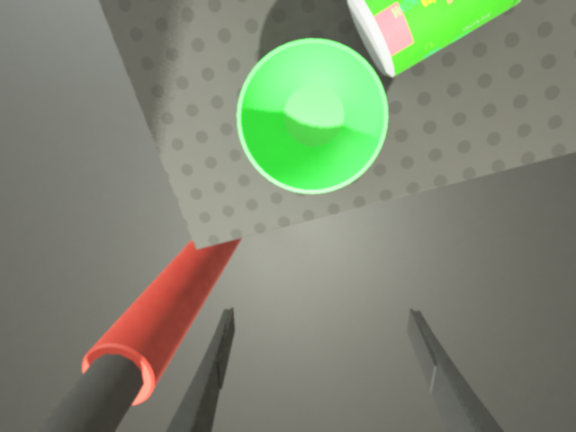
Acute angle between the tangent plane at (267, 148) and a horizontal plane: 61°
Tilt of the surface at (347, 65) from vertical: 23°
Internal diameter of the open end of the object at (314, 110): 11.4cm
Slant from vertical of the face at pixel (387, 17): 86°
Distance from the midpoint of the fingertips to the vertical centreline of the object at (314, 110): 7.0cm
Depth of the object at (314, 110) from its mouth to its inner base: 5.8cm
